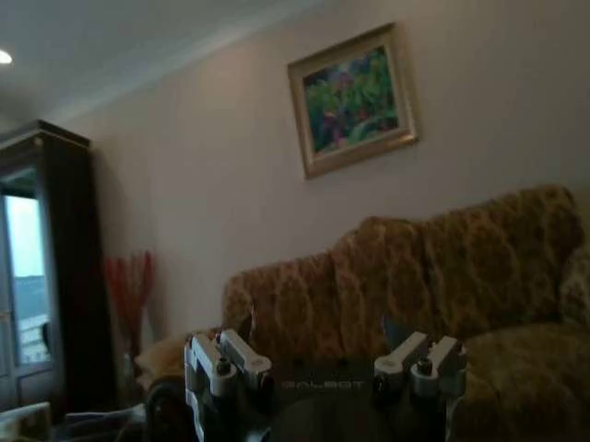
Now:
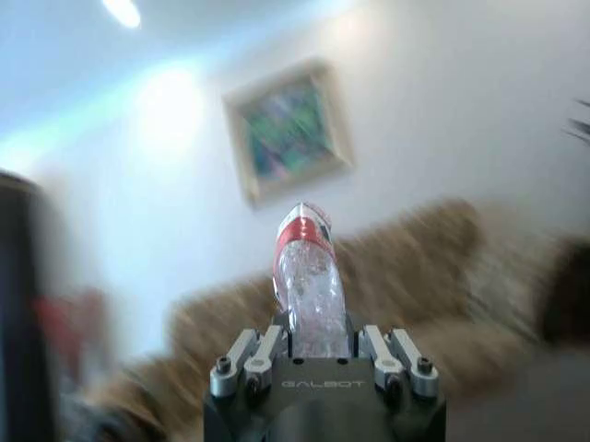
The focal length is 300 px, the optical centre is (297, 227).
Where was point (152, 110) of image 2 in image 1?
[208, 76]
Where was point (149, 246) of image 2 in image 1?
[204, 216]
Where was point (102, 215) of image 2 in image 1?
[158, 182]
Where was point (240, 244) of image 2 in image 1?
[296, 220]
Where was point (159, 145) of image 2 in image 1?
[215, 113]
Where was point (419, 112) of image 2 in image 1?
[506, 83]
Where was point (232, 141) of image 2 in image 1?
[291, 110]
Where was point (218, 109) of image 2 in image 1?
[276, 75]
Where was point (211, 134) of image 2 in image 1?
[269, 102]
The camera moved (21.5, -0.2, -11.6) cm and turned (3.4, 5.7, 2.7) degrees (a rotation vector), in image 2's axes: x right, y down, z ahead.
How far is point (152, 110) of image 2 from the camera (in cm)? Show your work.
Same point in image 1: (208, 76)
Lens distortion: small, but non-square pixels can throw off triangulation
Depth ≈ 244.8 cm
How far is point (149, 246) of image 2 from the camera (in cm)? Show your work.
Same point in image 1: (204, 216)
Lens distortion: small
Corrected for the turn = (204, 216) rotated by (-3.4, -5.7, -2.7) degrees = (170, 239)
Parallax in x = 170 − 149 = 21 px
Pixels from centre = 170 − 297 = -127 px
Depth = (focal length × move right − pixels from centre × move ahead) / parallax = (300 × 21.5 − (-127) × (-11.6)) / 21 = (6450 − 1473.2) / 21 = 4976.8 / 21 = 237.0 cm
